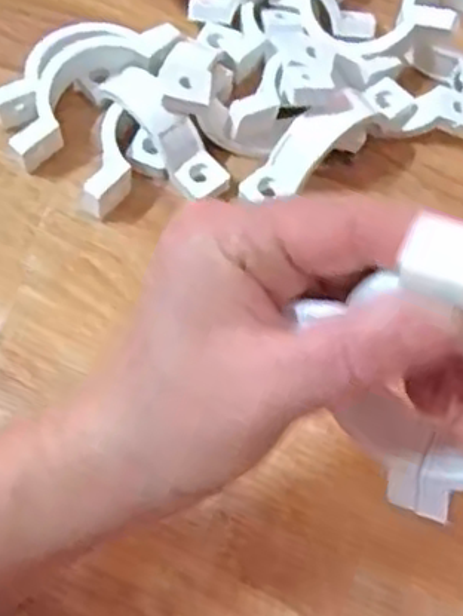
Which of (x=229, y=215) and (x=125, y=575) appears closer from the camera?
(x=229, y=215)

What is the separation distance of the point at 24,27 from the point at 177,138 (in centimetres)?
11.0

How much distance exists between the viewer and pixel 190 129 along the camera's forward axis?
0.379 metres

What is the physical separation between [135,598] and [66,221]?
149 mm

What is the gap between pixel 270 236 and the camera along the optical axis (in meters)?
0.219

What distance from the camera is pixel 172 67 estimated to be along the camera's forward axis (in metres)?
0.376

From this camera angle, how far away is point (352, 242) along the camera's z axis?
0.216 m

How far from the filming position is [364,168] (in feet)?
1.291

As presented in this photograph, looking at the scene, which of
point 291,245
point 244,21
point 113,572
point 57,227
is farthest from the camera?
point 244,21

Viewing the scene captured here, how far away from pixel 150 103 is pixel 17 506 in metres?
0.198

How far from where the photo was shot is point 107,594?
1.003 ft

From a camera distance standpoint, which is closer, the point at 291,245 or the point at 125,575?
the point at 291,245

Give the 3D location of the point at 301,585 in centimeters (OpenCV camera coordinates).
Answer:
(2.3, 9.1, 31.3)

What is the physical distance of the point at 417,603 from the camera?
12.28 inches

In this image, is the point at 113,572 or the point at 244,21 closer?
the point at 113,572

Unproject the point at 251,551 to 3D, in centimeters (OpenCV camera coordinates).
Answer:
(0.7, 8.1, 31.7)

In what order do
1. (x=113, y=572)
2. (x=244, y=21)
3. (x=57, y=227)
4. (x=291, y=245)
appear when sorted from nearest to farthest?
(x=291, y=245) < (x=113, y=572) < (x=57, y=227) < (x=244, y=21)

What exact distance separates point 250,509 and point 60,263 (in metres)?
0.121

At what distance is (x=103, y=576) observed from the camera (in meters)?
0.308

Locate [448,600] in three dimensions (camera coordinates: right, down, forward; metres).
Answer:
(0.072, 0.095, 0.313)

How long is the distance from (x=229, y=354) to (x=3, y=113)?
21.5 centimetres

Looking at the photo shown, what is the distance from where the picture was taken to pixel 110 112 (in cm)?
37.9

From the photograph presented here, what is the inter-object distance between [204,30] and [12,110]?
3.97 inches
